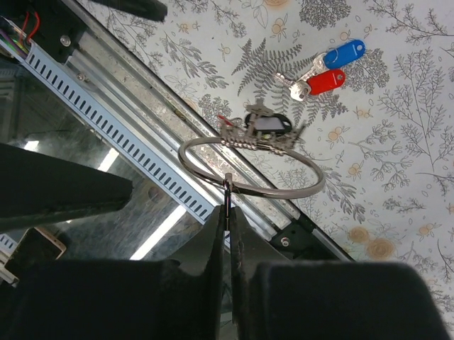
the blue key at (352, 51) overall length	4.9 cm
estimated 3D distance, the blue key at (352, 51) to the red key at (331, 79)	3.9 cm
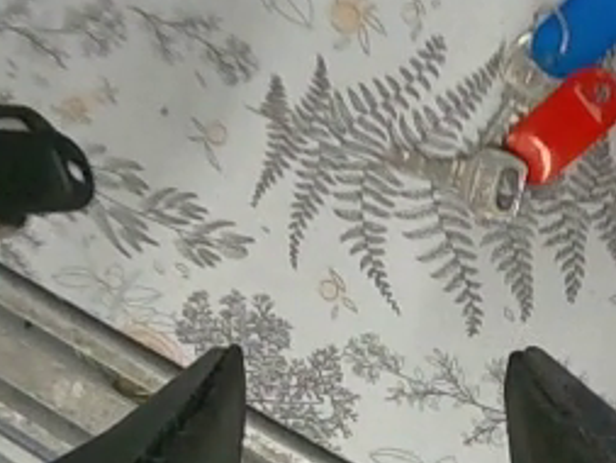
estimated 3D distance, the red key at (580, 110) to the blue key at (612, 1)	3.8 cm
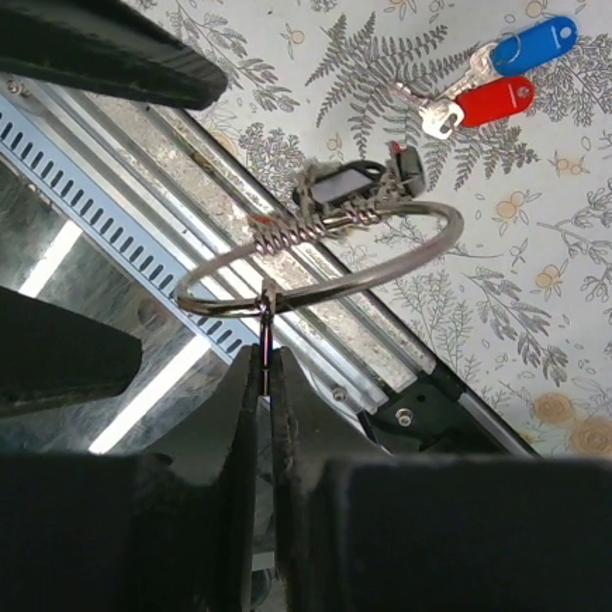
estimated 3D distance, the red key at (507, 97) to the blue key at (550, 38)	4.0 cm
